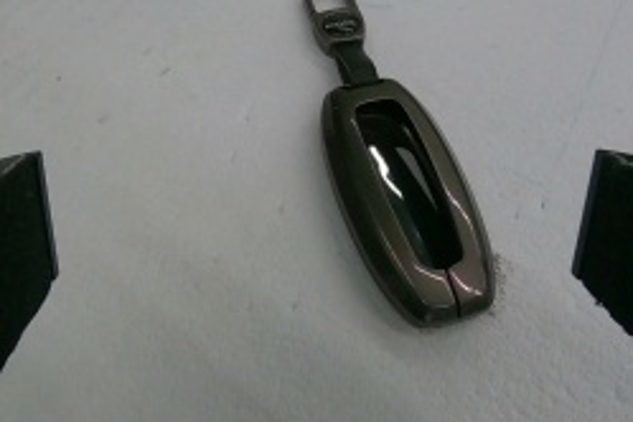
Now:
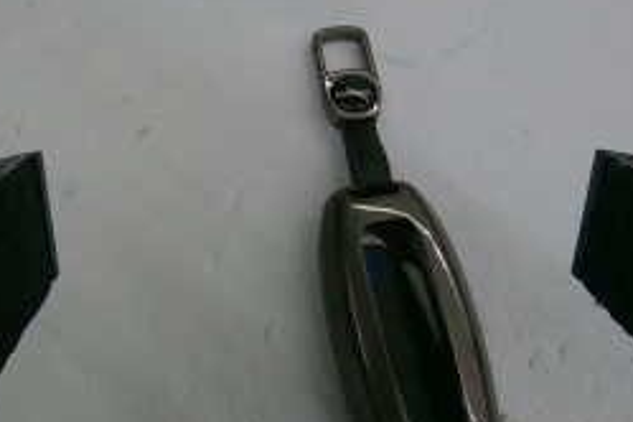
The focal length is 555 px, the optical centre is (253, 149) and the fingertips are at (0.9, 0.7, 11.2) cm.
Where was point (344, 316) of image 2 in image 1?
[346, 177]
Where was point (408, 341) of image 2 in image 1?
[405, 195]
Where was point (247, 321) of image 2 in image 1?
[264, 201]
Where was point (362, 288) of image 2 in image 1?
[361, 153]
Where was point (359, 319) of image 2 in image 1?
[360, 177]
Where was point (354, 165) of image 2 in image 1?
[345, 71]
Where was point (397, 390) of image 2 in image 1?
[397, 221]
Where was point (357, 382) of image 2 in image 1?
[362, 223]
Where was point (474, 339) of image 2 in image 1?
[461, 184]
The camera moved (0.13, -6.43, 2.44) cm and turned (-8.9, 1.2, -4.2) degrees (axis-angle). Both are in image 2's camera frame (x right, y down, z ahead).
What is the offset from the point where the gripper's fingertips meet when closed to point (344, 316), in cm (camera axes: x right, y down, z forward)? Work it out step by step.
Match in image 1: (346, 177)
Lens distortion: small
Without the rotation = (346, 177) rotated by (8.9, -1.2, 4.2) degrees = (335, 97)
Shift in y = 97 - 316 = -219 px
Pixels from centre = 97 - 149 = -52 px
Depth = (focal length × move down - pixels from centre × move ahead) / shift = (555 × (-6.43) - (-52) × 2.44) / (-219) = (-3568.65 - (-126.88)) / (-219) = -3441.77 / (-219) = 15.7 cm
Right of the camera = (x - centre x) × depth / focal length = (344 - 253) × 15.7 / 555 = 2.6 cm
Down from the camera = (y - centre y) × depth / focal length = (316 - 149) × 15.7 / 555 = 4.7 cm
Offset = (right, down, depth) - fingertips = (2.6, 4.7, 15.7) - (0.9, 0.7, 11.2) = (1.7, 4.0, 4.5) cm
Between the fingers? no
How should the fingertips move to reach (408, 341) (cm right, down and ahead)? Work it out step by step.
Match in image 1: (405, 195)
Lens distortion: small
Without the rotation = (405, 195) rotated by (8.9, -1.2, 4.2) degrees = (392, 119)
Shift in y = 119 - 341 = -222 px
Pixels from centre = 119 - 149 = -30 px
Depth = (focal length × move down - pixels from centre × move ahead) / shift = (555 × (-6.43) - (-30) × 2.44) / (-222) = (-3568.65 - (-73.2)) / (-222) = -3495.45 / (-222) = 15.7 cm
Right of the camera = (x - centre x) × depth / focal length = (408 - 253) × 15.7 / 555 = 4.4 cm
Down from the camera = (y - centre y) × depth / focal length = (341 - 149) × 15.7 / 555 = 5.4 cm
Offset = (right, down, depth) - fingertips = (4.4, 5.4, 15.7) - (0.9, 0.7, 11.2) = (3.5, 4.7, 4.5) cm
Between the fingers? no
